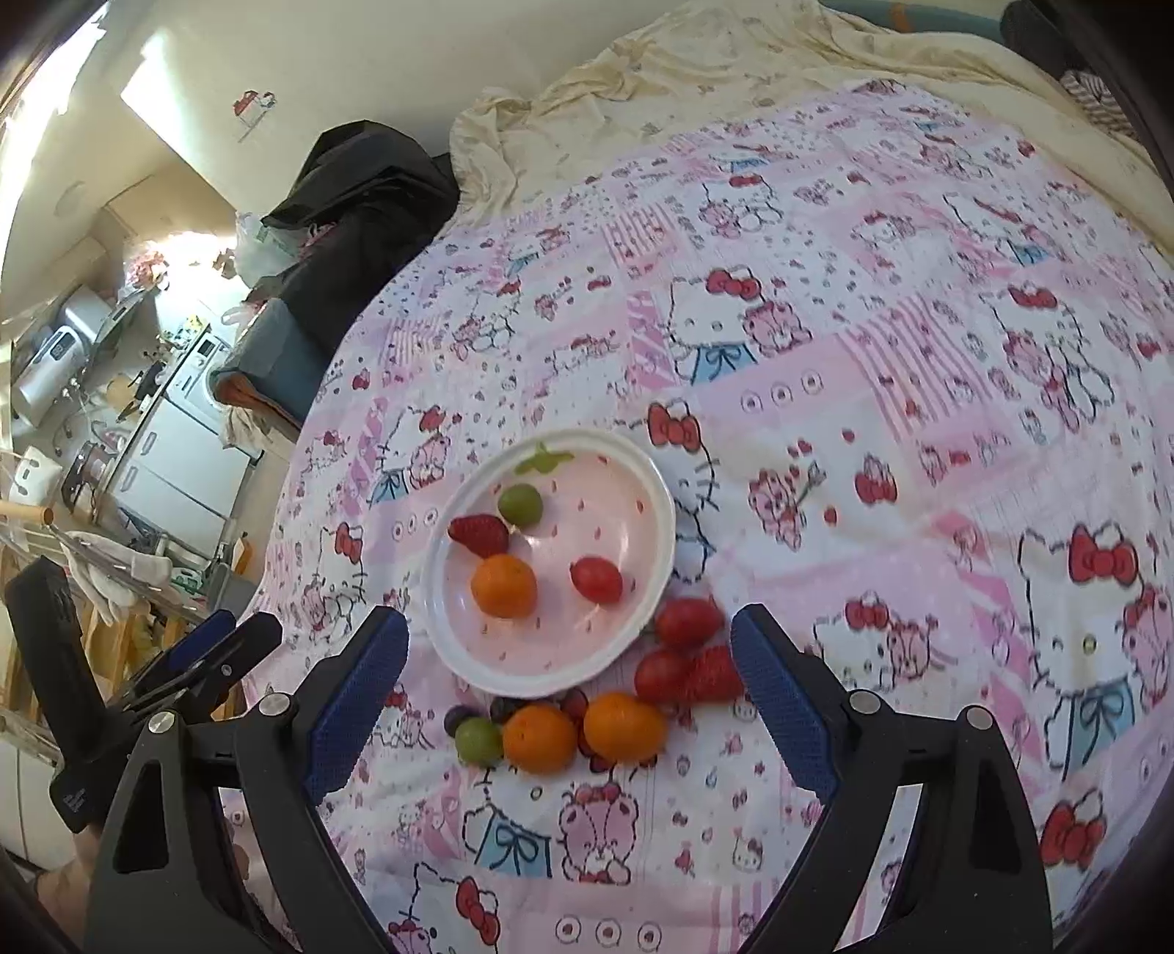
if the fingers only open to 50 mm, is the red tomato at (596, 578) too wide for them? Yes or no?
No.

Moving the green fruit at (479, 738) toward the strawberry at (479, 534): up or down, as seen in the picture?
Up.

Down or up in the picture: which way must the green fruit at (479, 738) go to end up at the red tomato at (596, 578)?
Up.

